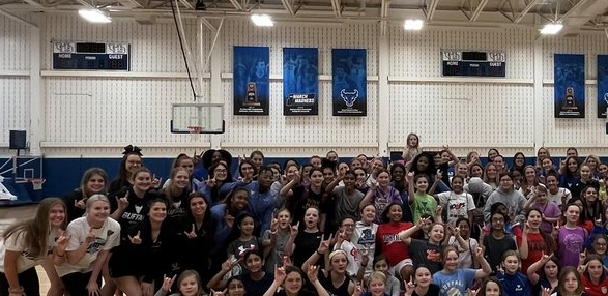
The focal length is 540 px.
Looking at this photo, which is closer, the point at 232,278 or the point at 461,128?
the point at 232,278

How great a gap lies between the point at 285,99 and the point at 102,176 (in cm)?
1417

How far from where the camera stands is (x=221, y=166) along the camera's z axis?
24.4 feet

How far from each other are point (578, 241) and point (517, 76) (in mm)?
15045

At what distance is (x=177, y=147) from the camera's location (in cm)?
2080

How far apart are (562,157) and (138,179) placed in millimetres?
16925

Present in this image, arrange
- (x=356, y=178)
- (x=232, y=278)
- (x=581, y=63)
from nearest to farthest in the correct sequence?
(x=232, y=278) → (x=356, y=178) → (x=581, y=63)

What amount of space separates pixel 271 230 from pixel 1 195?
17440mm

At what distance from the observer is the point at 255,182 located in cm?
760

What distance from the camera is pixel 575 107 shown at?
1872 cm

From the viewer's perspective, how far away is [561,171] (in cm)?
837

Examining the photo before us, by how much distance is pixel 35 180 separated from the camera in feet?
69.3

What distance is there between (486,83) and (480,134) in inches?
75.9

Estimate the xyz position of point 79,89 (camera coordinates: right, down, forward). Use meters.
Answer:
(-7.66, -2.02, 21.37)

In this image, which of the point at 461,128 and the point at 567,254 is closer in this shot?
the point at 567,254

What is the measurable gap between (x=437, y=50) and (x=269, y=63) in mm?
6144

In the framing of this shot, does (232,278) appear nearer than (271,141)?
Yes

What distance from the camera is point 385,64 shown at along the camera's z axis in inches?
775

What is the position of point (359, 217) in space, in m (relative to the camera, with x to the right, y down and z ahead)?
(0.73, 0.88, 6.75)

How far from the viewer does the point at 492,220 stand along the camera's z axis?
586 centimetres

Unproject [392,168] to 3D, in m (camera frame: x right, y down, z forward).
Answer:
(1.27, 0.28, 7.49)

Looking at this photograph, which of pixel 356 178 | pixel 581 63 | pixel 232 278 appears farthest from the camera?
pixel 581 63

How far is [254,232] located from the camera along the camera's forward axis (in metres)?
6.55
